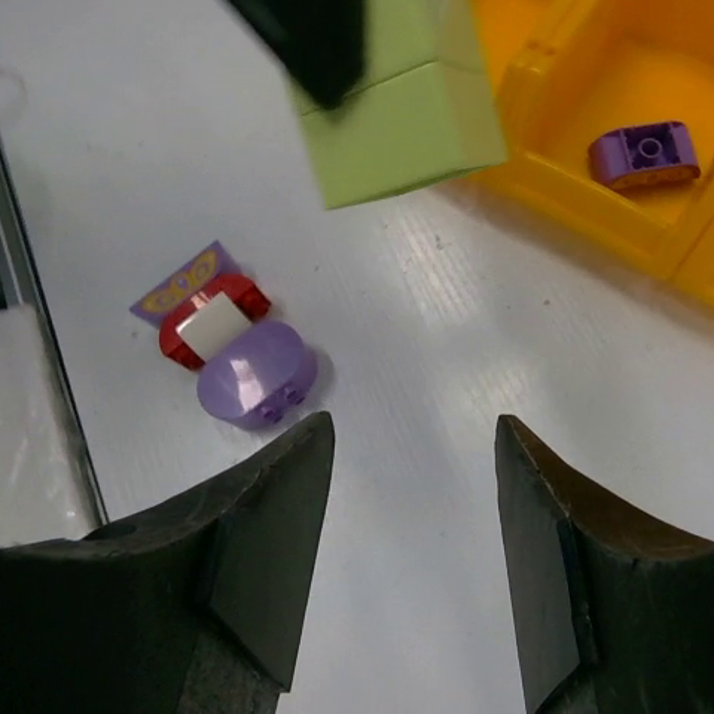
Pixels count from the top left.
Input: If the purple brick at (x=647, y=155) were pushed straight toward the yellow-green lego at (x=415, y=125), which way would it move from the camera's view, left or right?
Output: Left
Input: To bring the camera into contact with one of the purple brick at (x=647, y=155) or the yellow-green lego at (x=415, y=125), which needs less travel?
Output: The yellow-green lego
Input: Relative to the purple brick at (x=647, y=155), is steering to the left a move toward or away from it?
Output: Away from
